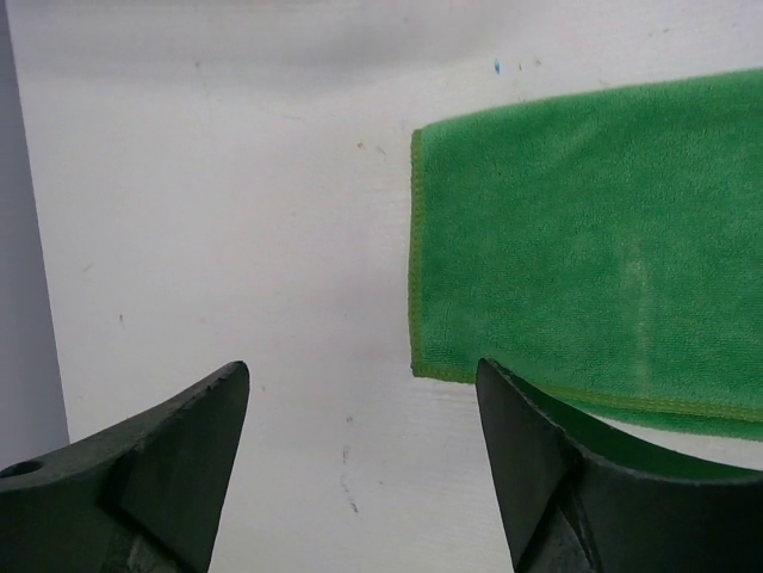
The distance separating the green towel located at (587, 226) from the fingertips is 12.5 centimetres.
